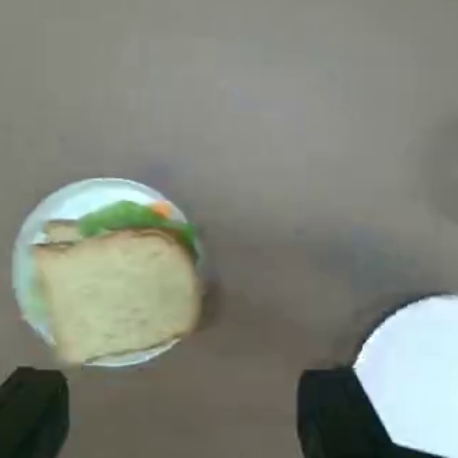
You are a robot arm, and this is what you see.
How wide must the gripper open to fit around the top bread slice at <121, 291>?
A. 13.4 centimeters
B. 26.5 centimeters
C. 52.3 centimeters
-> A
how far is it the top bread slice at <121, 291> to the white plate at <451, 370>
A. 141.3 centimeters
B. 32.4 centimeters
C. 67.7 centimeters
D. 295.2 centimeters
-> B
depth from camera for the top bread slice at <121, 291>
A. 21.0 centimeters
B. 71.5 centimeters
C. 47.5 centimeters
D. 31.6 centimeters
-> C
